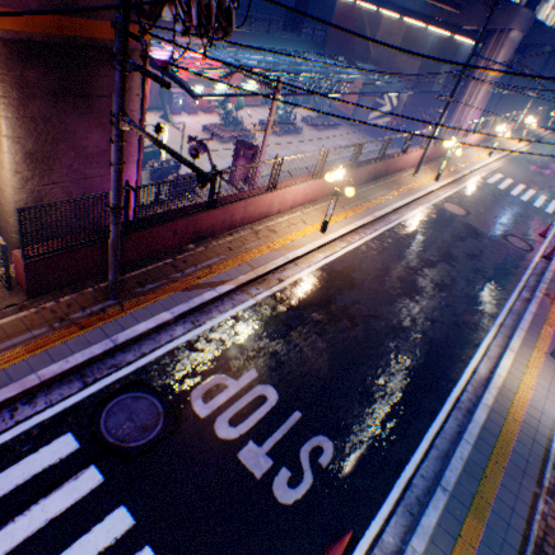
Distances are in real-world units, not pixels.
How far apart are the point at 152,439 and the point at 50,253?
164 inches

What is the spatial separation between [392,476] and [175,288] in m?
6.26

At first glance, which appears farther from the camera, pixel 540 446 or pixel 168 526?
pixel 540 446

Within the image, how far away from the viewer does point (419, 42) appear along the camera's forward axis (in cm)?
3953

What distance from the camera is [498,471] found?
8.28m

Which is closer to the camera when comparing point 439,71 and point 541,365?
point 541,365

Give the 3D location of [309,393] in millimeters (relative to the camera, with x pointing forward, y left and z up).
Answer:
(8929, -725, -2476)

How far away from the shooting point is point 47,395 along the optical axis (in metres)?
7.58

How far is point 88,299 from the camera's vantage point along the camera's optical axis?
9201 millimetres

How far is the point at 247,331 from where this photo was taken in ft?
32.4

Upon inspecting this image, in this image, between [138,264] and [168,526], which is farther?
[138,264]

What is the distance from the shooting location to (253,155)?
15.3 meters

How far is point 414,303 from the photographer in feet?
40.8

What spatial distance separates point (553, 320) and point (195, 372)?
38.9 ft

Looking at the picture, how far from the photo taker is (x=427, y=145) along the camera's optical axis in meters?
19.9

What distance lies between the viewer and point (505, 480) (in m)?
8.17

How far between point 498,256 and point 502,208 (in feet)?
20.8

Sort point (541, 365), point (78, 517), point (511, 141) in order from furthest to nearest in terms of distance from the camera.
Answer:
point (511, 141) > point (541, 365) > point (78, 517)

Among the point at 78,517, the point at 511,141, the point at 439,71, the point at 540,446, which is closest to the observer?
the point at 78,517

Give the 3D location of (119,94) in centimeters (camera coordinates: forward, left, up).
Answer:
(658, 256, 298)

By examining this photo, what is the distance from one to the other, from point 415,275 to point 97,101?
10.6 m

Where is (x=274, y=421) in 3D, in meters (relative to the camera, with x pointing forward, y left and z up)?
(8.22, 0.04, -2.81)

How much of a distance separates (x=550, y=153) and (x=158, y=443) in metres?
43.4
